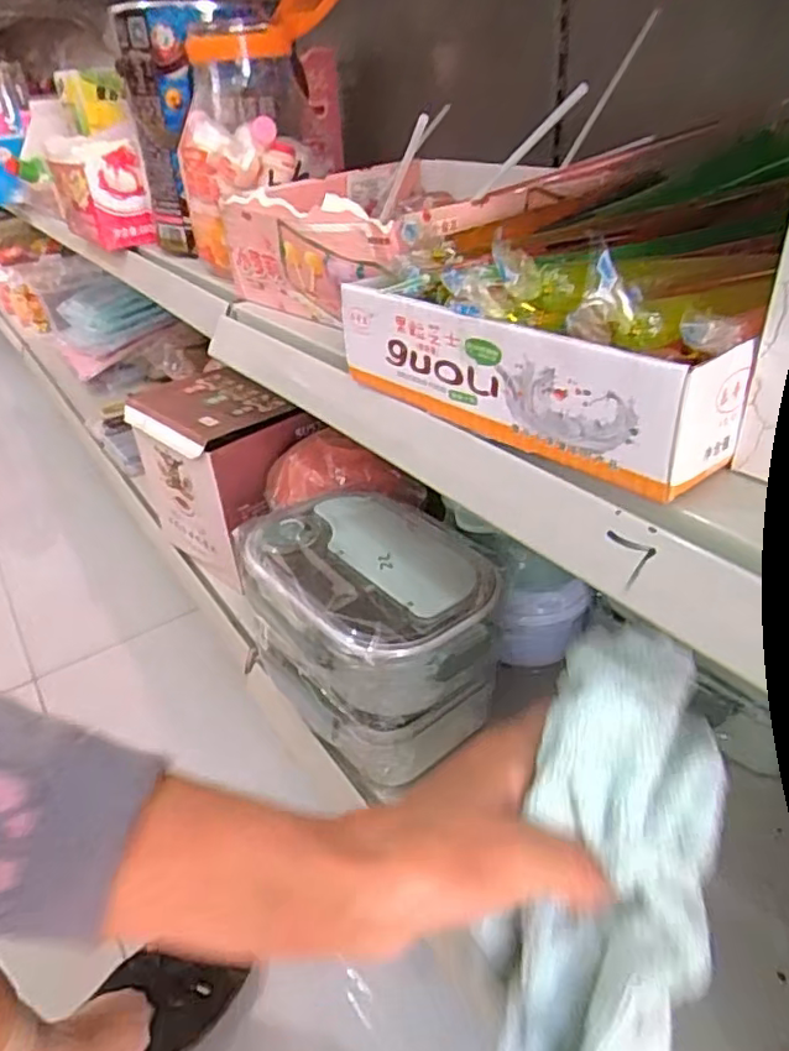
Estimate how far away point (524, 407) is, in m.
0.272
